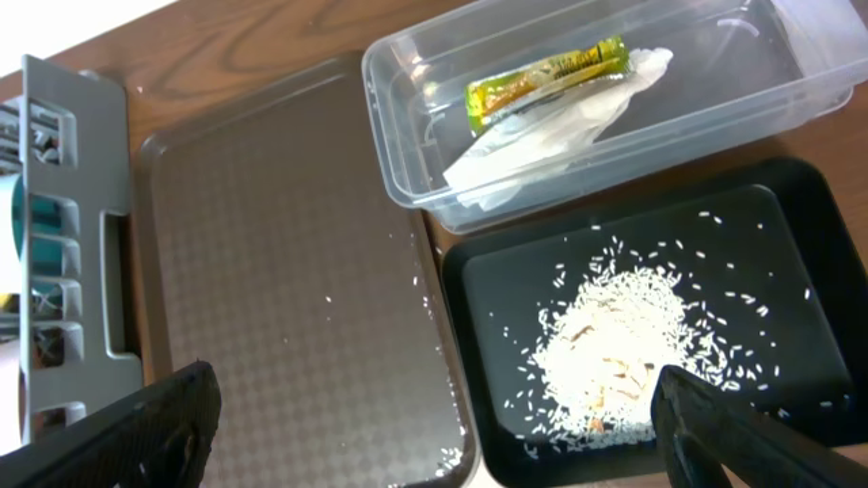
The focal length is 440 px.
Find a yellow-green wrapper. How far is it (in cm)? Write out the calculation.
Location: (574, 67)
Edge pixels: (467, 111), (624, 44)
Span in the image = √((624 - 467)² + (111 - 44)²) = 171 px
Physical span ≈ 13.3 cm
Depth = focal length · physical span / span in the image = 440 · 13.3 / 171 = 34.2 cm
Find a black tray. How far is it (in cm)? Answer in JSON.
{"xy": [791, 256], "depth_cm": 32.1}
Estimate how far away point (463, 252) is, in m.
0.38
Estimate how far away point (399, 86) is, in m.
0.36
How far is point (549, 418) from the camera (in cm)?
34.3
